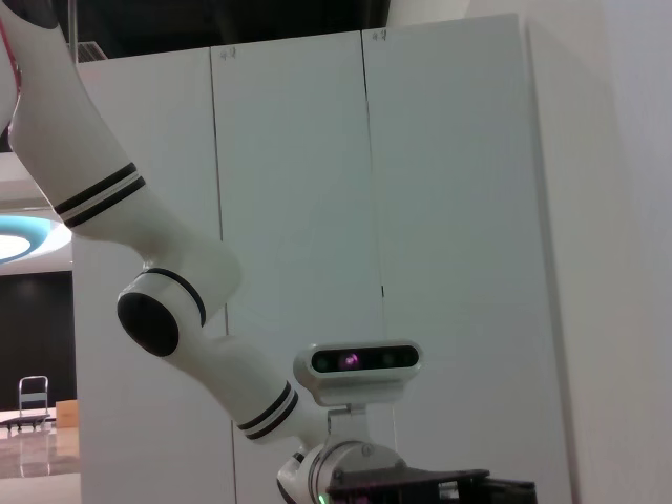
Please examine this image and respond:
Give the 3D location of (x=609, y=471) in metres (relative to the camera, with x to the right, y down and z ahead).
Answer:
(0.484, 0.396, 1.166)

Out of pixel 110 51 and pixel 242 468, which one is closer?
pixel 242 468

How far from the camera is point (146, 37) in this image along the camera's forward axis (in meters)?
4.898

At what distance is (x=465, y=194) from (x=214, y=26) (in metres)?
3.857

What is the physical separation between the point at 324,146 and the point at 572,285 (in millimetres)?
616

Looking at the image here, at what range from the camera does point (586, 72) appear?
1.094 m

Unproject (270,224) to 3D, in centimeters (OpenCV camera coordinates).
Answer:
(-16.7, -6.9, 145.7)

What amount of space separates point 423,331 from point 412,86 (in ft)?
1.816

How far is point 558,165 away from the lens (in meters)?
1.283

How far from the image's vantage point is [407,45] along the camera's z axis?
4.786ft

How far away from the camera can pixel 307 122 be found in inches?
57.93

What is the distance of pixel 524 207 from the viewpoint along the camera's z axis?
1393mm

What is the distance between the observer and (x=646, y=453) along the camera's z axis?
101.4 centimetres

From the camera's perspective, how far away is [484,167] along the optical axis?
55.56 inches

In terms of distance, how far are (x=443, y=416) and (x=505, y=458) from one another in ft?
0.500

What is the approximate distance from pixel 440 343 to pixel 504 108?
1.772 ft

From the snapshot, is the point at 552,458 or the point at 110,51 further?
the point at 110,51

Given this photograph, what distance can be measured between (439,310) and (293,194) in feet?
1.382

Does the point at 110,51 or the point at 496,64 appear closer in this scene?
the point at 496,64

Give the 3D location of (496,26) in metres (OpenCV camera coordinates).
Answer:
(0.343, -0.509, 1.435)

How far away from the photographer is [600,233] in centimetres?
110.9
